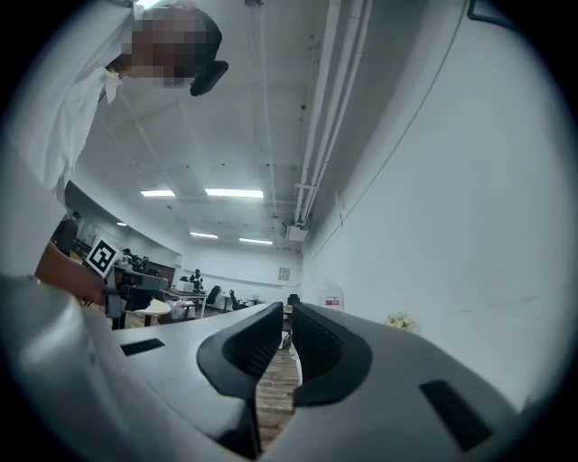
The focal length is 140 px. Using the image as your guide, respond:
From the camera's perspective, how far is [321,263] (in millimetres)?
2771

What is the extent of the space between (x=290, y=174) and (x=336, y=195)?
1.360 meters

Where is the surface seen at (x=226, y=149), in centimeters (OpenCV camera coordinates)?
(-133.5, -178.8, 245.1)

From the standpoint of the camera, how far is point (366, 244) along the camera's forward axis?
3.897 ft

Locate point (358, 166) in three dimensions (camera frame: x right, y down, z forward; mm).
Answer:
(842, -803, 1420)

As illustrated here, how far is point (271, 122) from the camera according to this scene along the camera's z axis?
1.983 metres

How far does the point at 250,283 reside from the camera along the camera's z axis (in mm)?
5390

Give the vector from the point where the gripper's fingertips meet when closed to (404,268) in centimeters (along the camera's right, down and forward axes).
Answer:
(73.4, 17.0, 57.9)

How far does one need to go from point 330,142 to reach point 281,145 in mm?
1361

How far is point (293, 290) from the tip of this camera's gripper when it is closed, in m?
5.894

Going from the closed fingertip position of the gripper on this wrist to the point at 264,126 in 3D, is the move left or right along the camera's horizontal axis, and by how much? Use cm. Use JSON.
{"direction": "left", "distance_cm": 44.2}

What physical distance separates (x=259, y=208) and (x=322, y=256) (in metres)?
2.427

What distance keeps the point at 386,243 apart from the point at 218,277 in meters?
6.140

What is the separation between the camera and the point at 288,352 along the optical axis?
85.20 inches

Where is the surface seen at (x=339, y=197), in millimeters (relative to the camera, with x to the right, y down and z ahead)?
(808, -581, 2059)

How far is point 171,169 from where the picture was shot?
9.243ft

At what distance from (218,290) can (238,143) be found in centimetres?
544.6

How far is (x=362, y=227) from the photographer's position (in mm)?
1289

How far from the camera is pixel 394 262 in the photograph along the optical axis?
78.9 cm

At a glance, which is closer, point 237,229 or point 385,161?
point 385,161

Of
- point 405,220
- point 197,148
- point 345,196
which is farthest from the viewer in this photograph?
point 197,148

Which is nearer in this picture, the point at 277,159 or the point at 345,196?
the point at 345,196

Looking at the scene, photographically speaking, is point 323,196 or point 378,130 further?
point 323,196

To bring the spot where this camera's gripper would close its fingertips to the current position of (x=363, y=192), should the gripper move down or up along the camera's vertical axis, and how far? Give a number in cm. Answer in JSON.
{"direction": "up", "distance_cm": 48.9}

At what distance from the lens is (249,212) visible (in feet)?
13.999

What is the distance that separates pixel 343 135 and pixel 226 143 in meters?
2.260

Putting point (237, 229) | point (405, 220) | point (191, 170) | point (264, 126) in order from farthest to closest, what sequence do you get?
point (237, 229)
point (191, 170)
point (264, 126)
point (405, 220)
